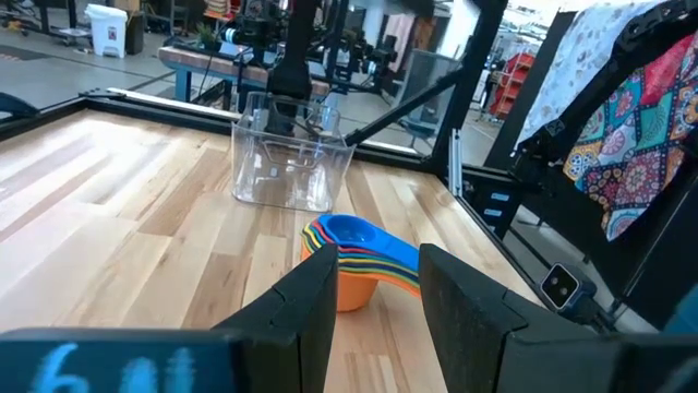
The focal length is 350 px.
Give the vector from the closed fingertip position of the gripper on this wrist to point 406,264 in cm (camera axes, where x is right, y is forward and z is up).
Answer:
(4.1, 21.7, -4.1)

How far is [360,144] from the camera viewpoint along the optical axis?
812 mm

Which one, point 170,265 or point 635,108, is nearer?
point 170,265

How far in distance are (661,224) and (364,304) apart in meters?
2.35

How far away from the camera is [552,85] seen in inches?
103.62

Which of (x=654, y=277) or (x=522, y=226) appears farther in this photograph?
(x=522, y=226)

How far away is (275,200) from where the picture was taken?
19.86 inches

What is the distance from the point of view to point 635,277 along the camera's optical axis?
6.879 feet

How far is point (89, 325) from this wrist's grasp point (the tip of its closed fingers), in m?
0.27

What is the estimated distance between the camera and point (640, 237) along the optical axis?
6.936 feet

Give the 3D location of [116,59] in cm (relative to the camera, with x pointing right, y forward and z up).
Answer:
(-326.6, 485.5, 194.4)

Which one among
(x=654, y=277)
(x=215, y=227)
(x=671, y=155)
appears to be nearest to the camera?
(x=215, y=227)

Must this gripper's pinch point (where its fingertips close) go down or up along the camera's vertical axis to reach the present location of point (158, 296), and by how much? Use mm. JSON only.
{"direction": "down", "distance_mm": 66}

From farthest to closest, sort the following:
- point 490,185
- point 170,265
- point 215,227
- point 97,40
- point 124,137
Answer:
point 97,40 → point 490,185 → point 124,137 → point 215,227 → point 170,265

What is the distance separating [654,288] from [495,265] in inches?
86.83

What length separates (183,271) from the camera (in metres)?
0.34

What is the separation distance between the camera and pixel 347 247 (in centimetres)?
32.5

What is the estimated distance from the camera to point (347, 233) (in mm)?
353

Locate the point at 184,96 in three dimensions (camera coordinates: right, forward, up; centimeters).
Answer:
(-83.4, 176.0, 51.5)

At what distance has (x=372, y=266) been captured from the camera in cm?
31.8

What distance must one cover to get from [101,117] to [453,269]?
0.76 m

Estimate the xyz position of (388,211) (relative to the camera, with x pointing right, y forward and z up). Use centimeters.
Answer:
(6.1, 58.1, -1.9)

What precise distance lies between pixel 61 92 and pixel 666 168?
4590mm

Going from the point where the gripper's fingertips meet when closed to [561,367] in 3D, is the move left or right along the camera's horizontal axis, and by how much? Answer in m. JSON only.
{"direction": "right", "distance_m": 0.018}

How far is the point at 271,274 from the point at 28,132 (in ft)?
1.52

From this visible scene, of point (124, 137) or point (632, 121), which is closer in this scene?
point (124, 137)

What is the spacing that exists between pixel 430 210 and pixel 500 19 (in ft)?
1.27
